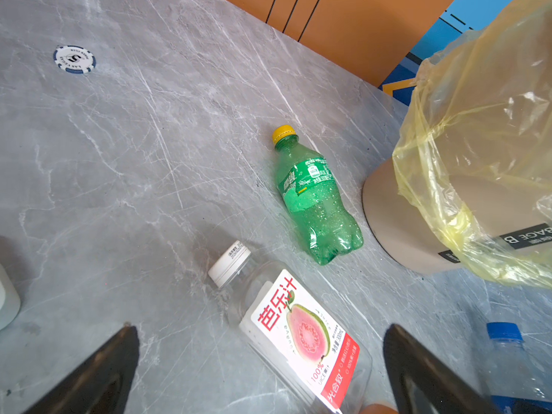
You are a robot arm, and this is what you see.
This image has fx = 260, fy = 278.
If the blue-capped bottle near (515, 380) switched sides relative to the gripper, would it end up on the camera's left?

Yes

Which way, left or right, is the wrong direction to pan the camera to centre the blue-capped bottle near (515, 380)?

Left

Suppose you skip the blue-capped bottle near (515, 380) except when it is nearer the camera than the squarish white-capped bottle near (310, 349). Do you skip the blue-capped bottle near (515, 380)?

Yes

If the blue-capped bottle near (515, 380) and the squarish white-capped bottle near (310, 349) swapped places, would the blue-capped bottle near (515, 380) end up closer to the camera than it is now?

Yes

